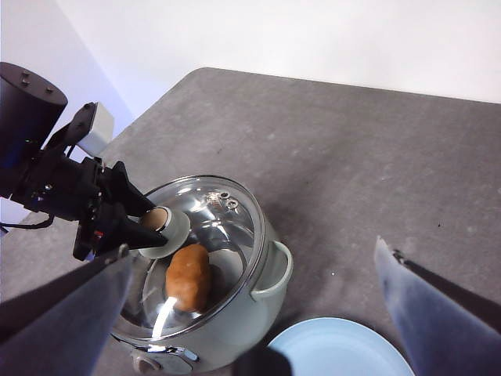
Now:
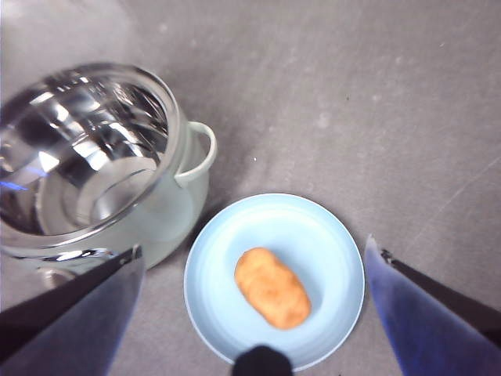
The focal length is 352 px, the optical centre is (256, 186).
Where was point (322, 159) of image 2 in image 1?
hidden
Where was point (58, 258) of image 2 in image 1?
[148, 349]
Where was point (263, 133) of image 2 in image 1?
[345, 248]
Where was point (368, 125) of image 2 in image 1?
[458, 259]
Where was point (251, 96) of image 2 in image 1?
[339, 209]
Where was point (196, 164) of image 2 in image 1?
[272, 283]
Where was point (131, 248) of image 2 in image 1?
[206, 350]
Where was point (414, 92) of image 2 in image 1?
out of view
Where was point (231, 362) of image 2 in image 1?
out of view
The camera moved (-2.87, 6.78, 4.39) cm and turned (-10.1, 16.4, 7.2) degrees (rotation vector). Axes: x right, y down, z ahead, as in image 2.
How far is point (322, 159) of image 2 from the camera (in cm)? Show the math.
Match in image 1: hidden, so can't triangulate
Depth by eye ≈ 48.3 cm
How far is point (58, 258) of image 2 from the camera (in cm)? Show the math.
Match in image 1: (148, 349)
Lens distortion: small
Corrected for the turn = (148, 349) rotated by (10.1, -16.4, -7.2) degrees = (57, 313)
Disparity in y = 313 - 258 = 55 px
Pixels from centre = 313 - 186 = 127 px
Depth = (focal length · move down - pixels from centre · move ahead) / disparity = (352 · 6.78 - 127 · 4.39) / 55 = (2386.56 - 557.53) / 55 = 1829.03 / 55 = 33.3 cm
